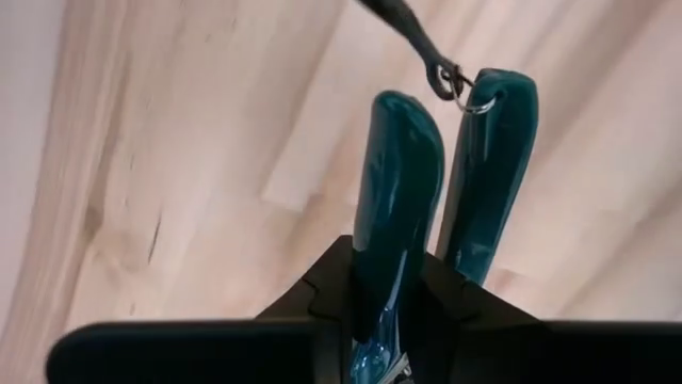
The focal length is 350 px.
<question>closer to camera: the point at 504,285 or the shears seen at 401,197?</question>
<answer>shears seen at 401,197</answer>
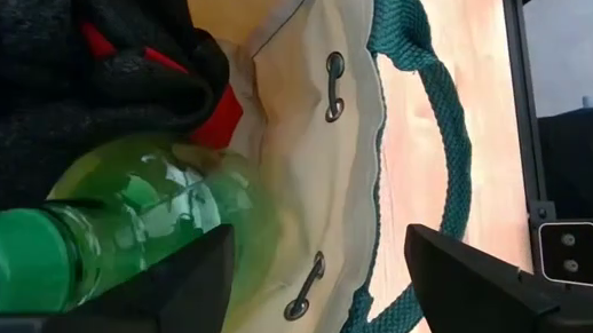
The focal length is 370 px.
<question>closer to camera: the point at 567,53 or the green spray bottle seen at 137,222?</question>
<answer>green spray bottle seen at 137,222</answer>
